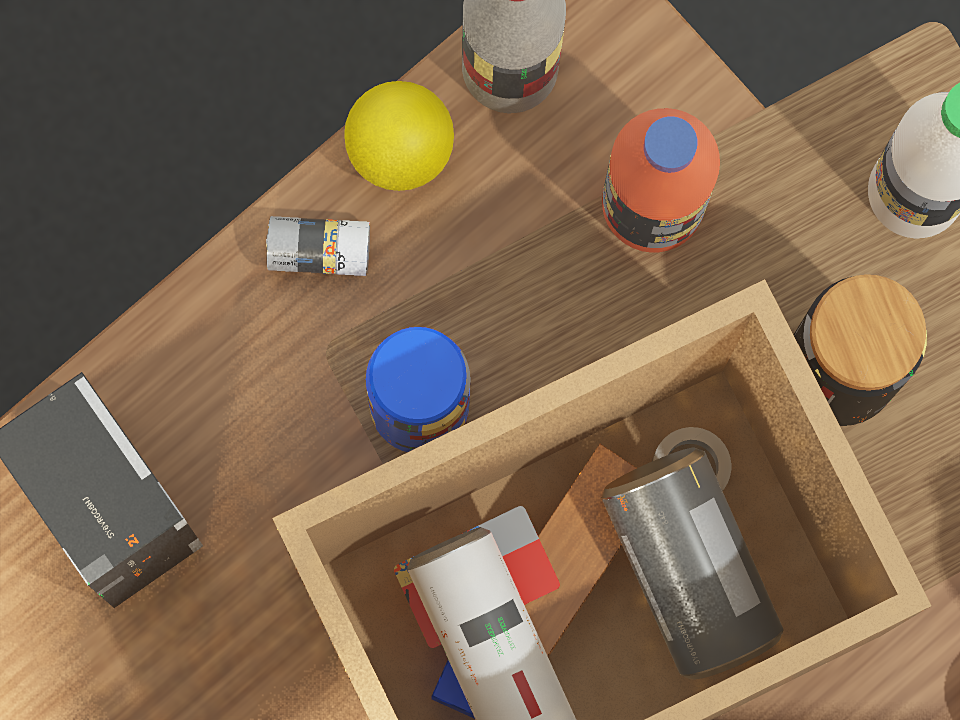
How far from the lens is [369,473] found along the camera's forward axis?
6.189ft

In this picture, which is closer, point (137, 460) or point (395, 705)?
point (137, 460)

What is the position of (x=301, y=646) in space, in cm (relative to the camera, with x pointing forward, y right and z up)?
(209.2, -10.8, -17.3)

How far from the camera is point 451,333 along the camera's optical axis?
2.12m

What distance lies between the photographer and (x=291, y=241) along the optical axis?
209.6 centimetres

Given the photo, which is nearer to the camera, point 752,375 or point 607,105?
point 752,375

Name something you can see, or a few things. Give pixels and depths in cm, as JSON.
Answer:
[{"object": "box", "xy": [95, 492], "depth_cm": 194.7}, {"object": "jar", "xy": [417, 387], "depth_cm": 198.7}]

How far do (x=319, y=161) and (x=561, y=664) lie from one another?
1.126 ft

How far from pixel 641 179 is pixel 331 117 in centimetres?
114.4

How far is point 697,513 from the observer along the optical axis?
199.1 cm

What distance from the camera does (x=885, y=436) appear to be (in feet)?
6.94

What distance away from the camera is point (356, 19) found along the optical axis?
312.6 centimetres

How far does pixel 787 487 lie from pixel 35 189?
1.19 m

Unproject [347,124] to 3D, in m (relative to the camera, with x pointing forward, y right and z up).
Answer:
(2.096, -0.080, 0.142)

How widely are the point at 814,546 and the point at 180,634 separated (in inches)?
15.20

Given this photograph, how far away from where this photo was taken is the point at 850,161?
2.14 m

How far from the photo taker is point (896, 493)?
83.03 inches

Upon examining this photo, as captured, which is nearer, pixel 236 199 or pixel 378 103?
pixel 378 103
